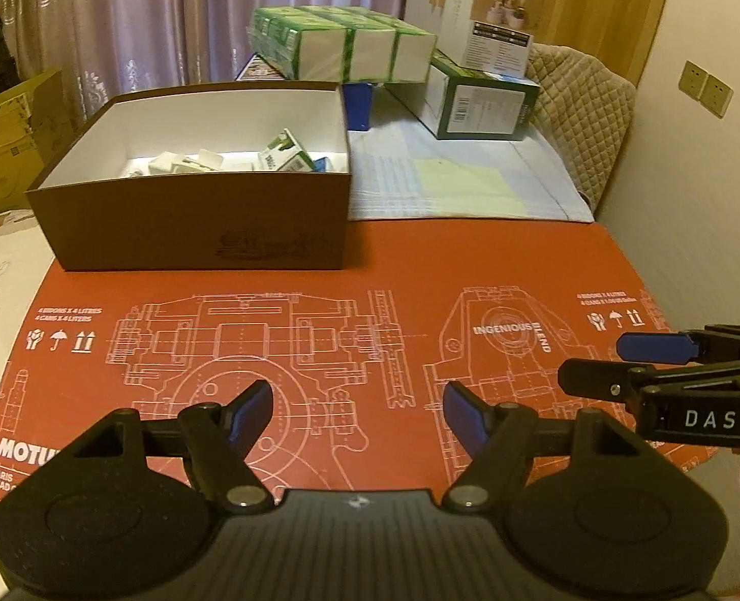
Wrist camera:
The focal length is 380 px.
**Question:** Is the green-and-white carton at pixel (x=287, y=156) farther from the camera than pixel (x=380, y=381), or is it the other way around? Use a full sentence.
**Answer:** Between pixel (x=380, y=381) and the green-and-white carton at pixel (x=287, y=156), the one that lies farther from the camera is the green-and-white carton at pixel (x=287, y=156).

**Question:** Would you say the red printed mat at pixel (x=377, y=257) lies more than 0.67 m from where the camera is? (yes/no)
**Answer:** No.

